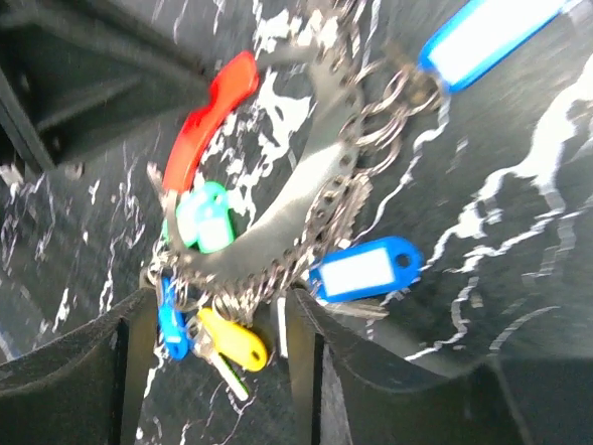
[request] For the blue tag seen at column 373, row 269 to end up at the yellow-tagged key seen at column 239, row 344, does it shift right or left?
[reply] left
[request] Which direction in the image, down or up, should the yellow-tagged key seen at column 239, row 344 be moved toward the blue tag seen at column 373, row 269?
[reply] up
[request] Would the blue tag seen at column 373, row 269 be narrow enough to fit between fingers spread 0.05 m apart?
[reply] yes
